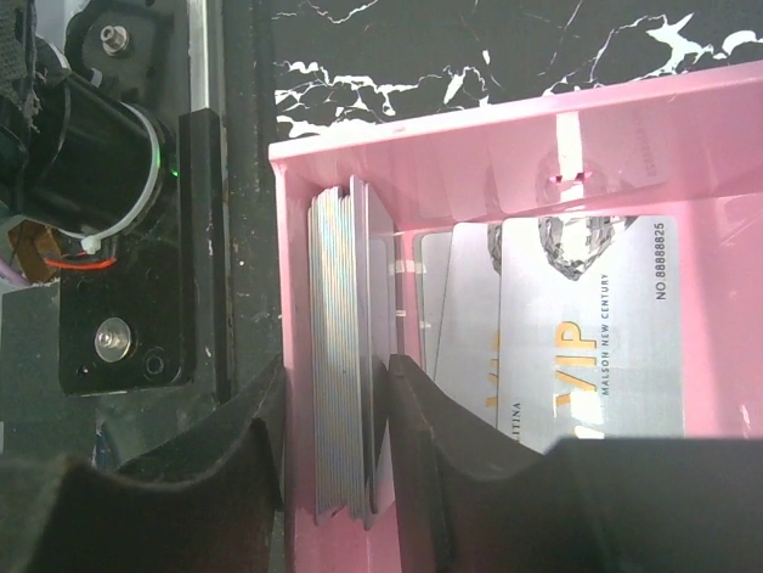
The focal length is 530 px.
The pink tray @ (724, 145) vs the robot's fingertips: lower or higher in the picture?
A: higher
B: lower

A: higher

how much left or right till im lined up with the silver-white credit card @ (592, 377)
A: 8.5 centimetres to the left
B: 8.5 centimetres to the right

B: 8.5 centimetres to the right

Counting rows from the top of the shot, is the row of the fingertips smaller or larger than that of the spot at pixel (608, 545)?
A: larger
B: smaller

B: smaller

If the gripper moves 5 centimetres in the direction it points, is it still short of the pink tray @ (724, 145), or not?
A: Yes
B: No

B: No

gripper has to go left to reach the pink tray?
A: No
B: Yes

A: No

